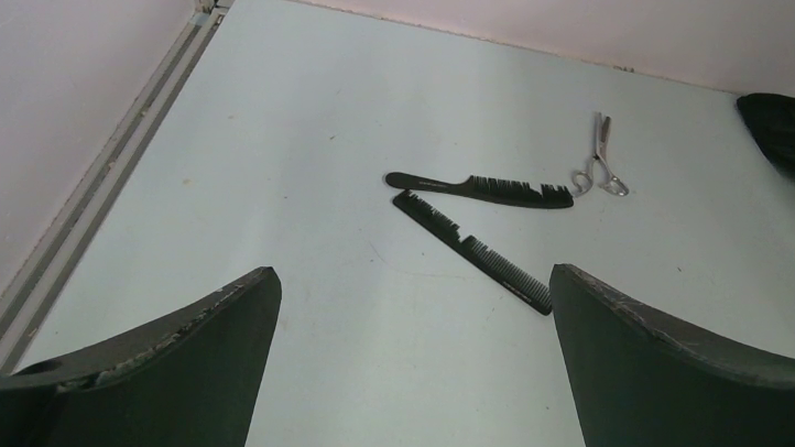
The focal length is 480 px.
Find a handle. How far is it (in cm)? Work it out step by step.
Pixel: (403, 182)
Opposite edges: (386, 177), (450, 190)
Size in pixels = √((450 − 386)² + (190 − 177)²) = 65 px
Actual size ≈ 6.9 cm
Depth = focal length × actual size ÷ size in pixels = 480 × 6.9 ÷ 65 = 51.0 cm
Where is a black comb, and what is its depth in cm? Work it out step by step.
Pixel: (498, 191)
Opposite edges: (385, 177), (572, 200)
Size in pixels = √((572 − 385)² + (200 − 177)²) = 188 px
Actual size ≈ 20.6 cm
Depth = focal length × actual size ÷ size in pixels = 480 × 20.6 ÷ 188 = 52.6 cm
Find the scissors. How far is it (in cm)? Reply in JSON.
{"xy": [581, 177], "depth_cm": 54.7}
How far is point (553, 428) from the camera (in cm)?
37.0
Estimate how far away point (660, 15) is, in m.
0.658
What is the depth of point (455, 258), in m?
0.449
